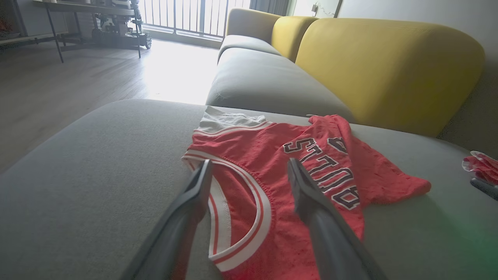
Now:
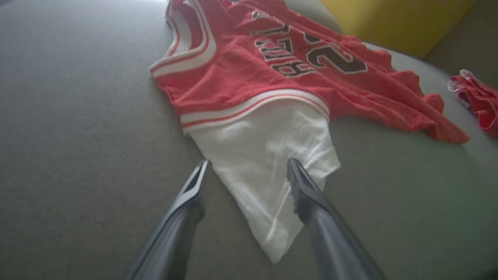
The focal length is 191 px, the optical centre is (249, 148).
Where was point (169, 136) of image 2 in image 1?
[210, 224]
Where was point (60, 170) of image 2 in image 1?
[131, 251]
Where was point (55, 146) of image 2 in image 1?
[129, 231]
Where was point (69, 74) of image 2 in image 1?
[142, 171]
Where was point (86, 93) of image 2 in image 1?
[153, 187]
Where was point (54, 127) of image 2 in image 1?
[130, 215]
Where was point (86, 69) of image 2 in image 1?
[154, 167]
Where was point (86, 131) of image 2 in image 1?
[152, 219]
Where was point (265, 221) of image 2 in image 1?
out of view
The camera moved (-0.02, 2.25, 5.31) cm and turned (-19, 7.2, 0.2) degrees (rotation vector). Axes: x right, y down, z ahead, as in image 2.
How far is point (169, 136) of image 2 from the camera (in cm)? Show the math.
Same point in image 1: (210, 224)
Lens distortion: small
Corrected for the turn = (210, 224) rotated by (19, -7.2, -0.2) degrees = (188, 158)
Parallax in y = 158 − 136 = 22 px
Pixels from centre = 158 − 148 = 10 px
Depth = (focal length × move down − pixels from centre × move ahead) ÷ parallax = (191 × 2.25 − 10 × 5.31) ÷ 22 = (429.75 − 53.1) ÷ 22 = 376.65 ÷ 22 = 17.1 cm
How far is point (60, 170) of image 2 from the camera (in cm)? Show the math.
Same point in image 1: (131, 251)
Lens distortion: too large to triangulate
Depth by eye ≈ 12.7 cm
